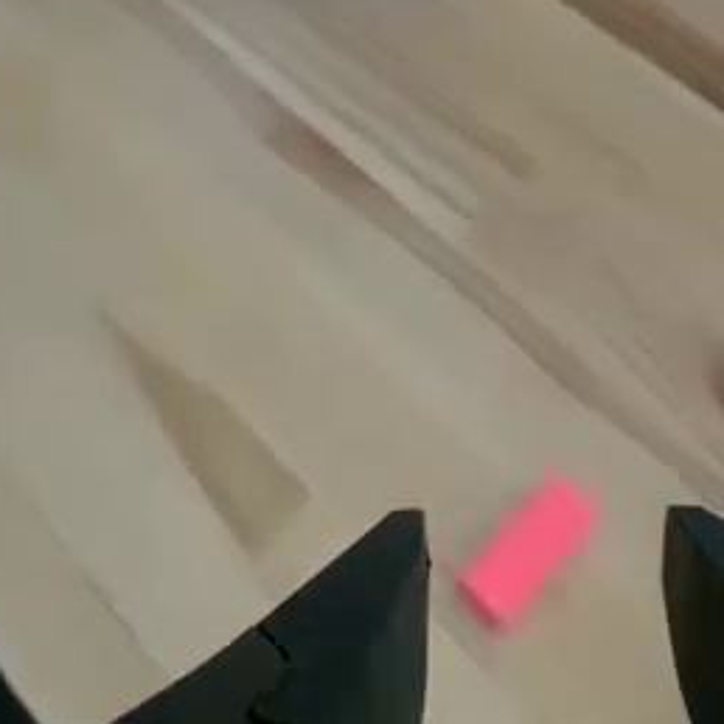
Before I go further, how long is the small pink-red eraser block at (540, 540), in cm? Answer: 4.7 centimetres
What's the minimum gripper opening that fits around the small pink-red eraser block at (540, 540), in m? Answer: 0.022 metres
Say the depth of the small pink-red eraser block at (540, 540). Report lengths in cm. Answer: 27.9 centimetres
